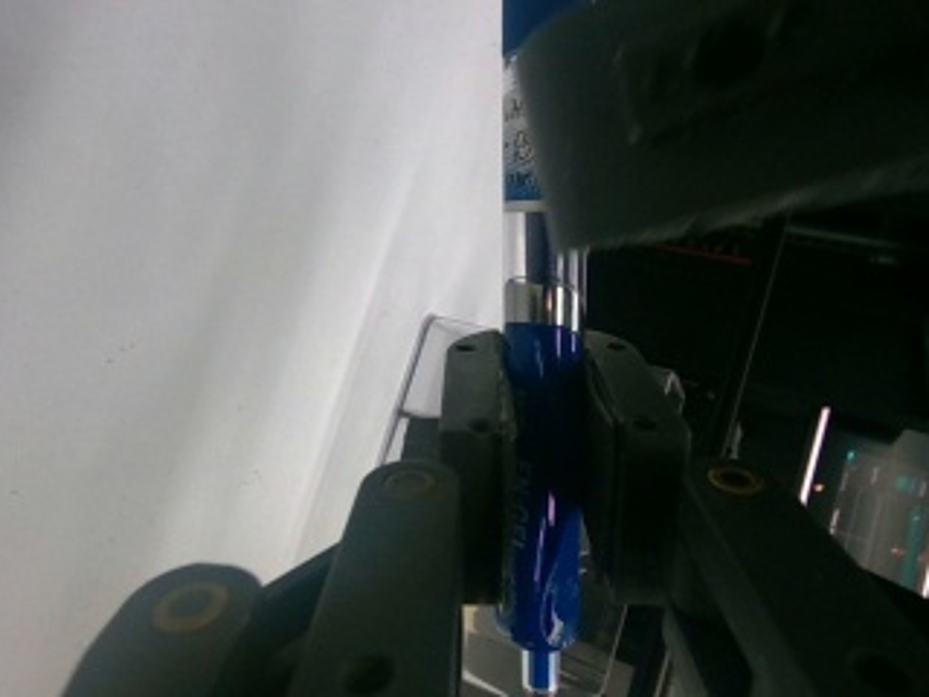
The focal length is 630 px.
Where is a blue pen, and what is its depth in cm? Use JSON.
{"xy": [544, 288], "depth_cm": 9.1}
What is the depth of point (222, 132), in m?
0.152
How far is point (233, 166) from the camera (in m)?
0.157
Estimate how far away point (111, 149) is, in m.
0.129
